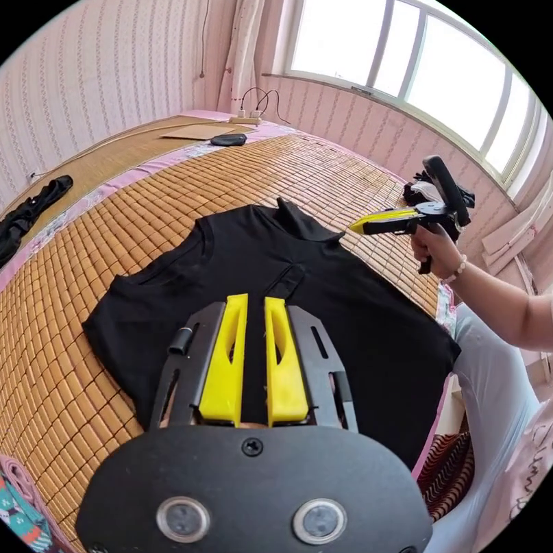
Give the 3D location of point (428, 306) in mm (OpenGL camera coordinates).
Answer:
(343, -58, -354)

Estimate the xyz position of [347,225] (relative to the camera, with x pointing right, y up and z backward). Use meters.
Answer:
(0.178, 0.130, -0.460)

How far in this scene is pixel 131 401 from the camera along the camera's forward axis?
169mm

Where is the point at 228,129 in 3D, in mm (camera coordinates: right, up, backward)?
(-240, 810, -863)

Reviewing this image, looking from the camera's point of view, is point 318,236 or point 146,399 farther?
point 318,236

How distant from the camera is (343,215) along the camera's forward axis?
0.49 meters

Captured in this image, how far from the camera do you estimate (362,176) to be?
2.317 ft

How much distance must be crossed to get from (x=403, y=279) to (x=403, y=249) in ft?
0.39

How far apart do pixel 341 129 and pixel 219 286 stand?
1.72 meters

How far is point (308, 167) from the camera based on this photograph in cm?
64.4

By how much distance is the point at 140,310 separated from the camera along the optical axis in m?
0.25

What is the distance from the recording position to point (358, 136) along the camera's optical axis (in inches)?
49.95

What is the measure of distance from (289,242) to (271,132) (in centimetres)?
90.0

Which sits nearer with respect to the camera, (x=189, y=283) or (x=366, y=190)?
(x=189, y=283)

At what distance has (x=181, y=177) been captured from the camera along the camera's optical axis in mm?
491

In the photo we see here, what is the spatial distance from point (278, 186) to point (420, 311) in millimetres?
469

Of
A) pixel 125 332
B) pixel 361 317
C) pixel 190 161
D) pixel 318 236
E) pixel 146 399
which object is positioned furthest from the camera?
pixel 190 161

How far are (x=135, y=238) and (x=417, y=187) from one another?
2.915ft

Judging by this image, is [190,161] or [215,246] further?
[190,161]

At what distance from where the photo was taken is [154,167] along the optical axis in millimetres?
528

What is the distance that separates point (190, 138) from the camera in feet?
2.40

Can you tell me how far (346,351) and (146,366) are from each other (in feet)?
0.94

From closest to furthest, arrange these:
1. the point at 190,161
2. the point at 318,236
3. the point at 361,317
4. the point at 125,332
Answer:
the point at 125,332 < the point at 361,317 < the point at 318,236 < the point at 190,161
